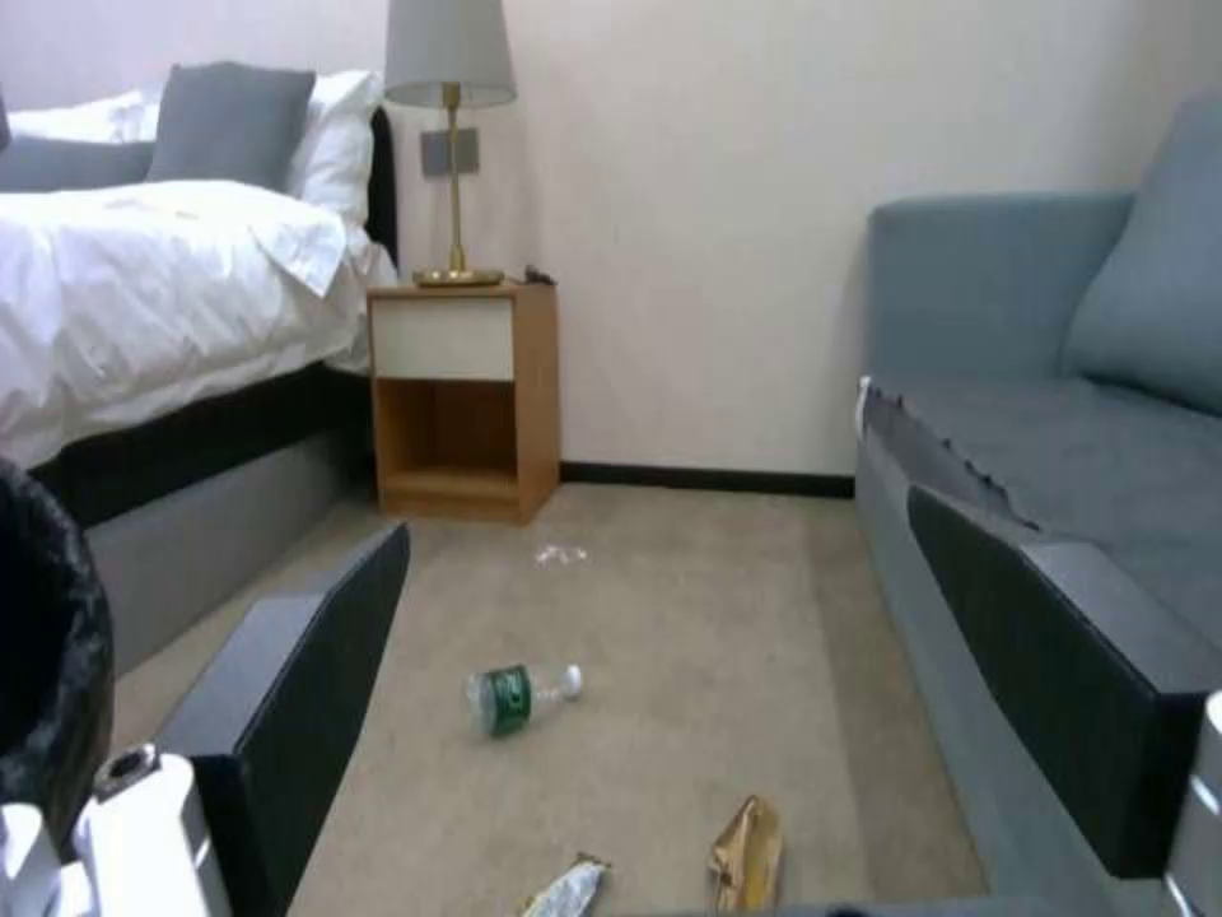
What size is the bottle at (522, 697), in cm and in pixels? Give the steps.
Real size ~ 16.6 cm
Opposite edges: (471, 708), (582, 686)
Size in pixels = sqrt((582 - 471)**2 + (708 - 686)**2) = 113 px
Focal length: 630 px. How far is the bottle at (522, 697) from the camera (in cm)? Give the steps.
Distance = focal length * real size / size in pixels = 630 * 16.6 / 113 = 92.5 cm
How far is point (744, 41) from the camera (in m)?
1.549
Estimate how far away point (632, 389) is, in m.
1.763
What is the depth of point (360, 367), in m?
1.547
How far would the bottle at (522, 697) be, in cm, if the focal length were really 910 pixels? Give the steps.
Distance = focal length * real size / size in pixels = 910 * 16.6 / 113 = 133.7 cm
